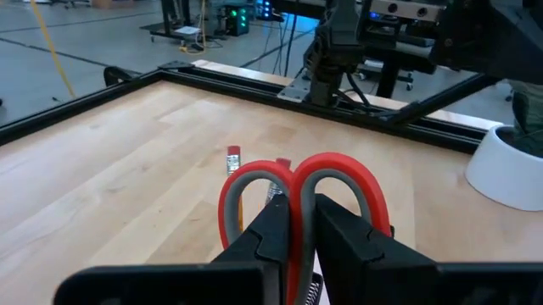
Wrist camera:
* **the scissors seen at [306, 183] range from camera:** 9.7cm
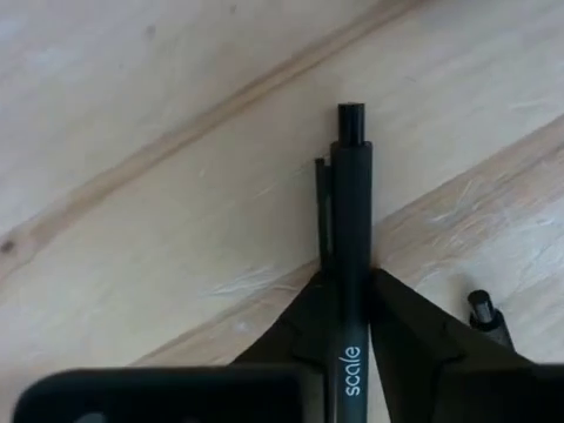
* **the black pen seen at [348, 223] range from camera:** 9.1cm
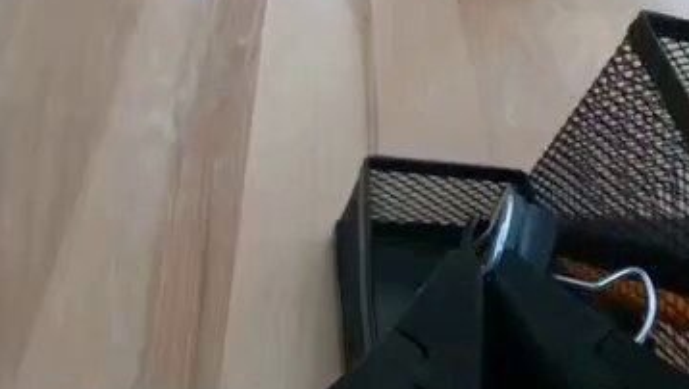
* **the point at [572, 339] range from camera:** 6.8cm
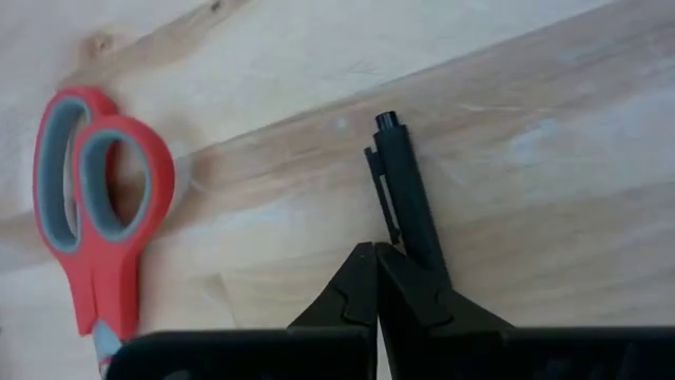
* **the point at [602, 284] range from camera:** 9.0cm
